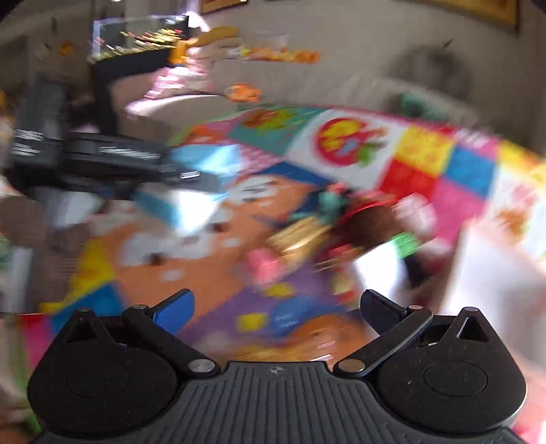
Q: If I'm looking through this camera, how far away is point x=133, y=287?
[A] 5.6 inches
[B] 9.0 inches
[C] 22.7 inches
[D] 14.3 inches
A: [B]
Q: If I'm looking through this camera, how far away is point x=416, y=152?
[A] 24.4 inches
[B] 15.9 inches
A: [B]
Q: If I'm looking through this camera, how far away is point x=127, y=229?
[A] 18.7 inches
[B] 11.9 inches
A: [B]
Q: If I'm looking through this camera, how far away is point x=248, y=24?
[A] 58.1 inches
[B] 28.8 inches
[C] 7.0 inches
[D] 14.2 inches
A: [A]
Q: If I'm looking through this camera, how far away is point x=252, y=255?
[A] 10.1 inches
[B] 19.8 inches
[C] 5.2 inches
[D] 38.5 inches
A: [A]
Q: If I'm looking through this camera, how far away is point x=407, y=153?
[A] 10.5 inches
[B] 16.2 inches
A: [B]
Q: What's the spatial distance between point x=252, y=255 and point x=127, y=229?
[A] 7.3 inches
[B] 3.3 inches
A: [A]
Q: Tell me the distance between point x=248, y=24 and point x=133, y=287.
[A] 81.7 inches
[B] 48.6 inches
A: [A]
